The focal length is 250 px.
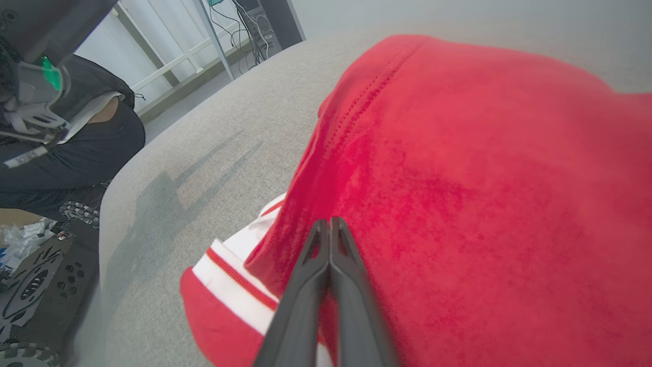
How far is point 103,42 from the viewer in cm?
154.6

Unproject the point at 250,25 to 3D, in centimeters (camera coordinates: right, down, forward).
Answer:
(-37.8, -89.7, 125.4)

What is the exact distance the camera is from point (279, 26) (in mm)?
1220

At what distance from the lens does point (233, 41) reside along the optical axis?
1.689 m

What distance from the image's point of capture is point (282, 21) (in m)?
1.182

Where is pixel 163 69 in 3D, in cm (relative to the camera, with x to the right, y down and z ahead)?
(-108.5, -88.9, 165.0)

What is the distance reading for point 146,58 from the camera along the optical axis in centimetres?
163.6

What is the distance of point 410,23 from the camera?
295 mm

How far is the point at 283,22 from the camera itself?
118.2cm

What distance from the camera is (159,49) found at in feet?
5.395

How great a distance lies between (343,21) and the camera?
28.56 inches

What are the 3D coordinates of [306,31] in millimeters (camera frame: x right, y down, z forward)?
(-64, -583, 851)
